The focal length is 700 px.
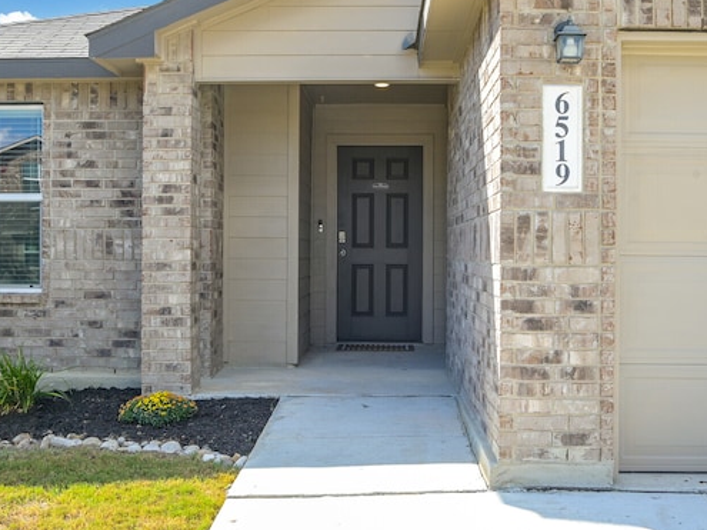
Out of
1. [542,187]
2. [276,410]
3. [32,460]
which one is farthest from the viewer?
[276,410]

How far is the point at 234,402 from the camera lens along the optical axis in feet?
18.4

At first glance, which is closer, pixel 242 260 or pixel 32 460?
pixel 32 460

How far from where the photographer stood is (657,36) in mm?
3669

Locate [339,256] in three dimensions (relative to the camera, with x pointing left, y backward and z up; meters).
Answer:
(0.17, -8.29, 0.10)

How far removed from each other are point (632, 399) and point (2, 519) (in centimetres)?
333

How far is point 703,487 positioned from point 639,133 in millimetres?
1918

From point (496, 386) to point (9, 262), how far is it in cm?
481

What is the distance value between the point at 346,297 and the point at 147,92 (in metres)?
3.58

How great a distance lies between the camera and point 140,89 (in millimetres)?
6255

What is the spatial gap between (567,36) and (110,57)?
3.53m

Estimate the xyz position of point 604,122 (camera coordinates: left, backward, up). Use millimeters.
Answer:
(-1316, -3633, 748)

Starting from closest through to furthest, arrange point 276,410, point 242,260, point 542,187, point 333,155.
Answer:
point 542,187 < point 276,410 < point 242,260 < point 333,155

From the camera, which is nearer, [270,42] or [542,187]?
[542,187]

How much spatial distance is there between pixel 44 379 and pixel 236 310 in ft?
5.91

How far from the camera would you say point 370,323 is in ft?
27.4

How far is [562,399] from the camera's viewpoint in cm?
366

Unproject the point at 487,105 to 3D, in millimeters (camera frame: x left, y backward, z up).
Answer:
(-789, -4094, 939)

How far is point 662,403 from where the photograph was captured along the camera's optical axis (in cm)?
386

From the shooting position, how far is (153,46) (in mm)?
5419

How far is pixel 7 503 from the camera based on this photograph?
145 inches

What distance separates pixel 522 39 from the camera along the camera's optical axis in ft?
11.9

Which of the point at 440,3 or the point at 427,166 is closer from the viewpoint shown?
the point at 440,3
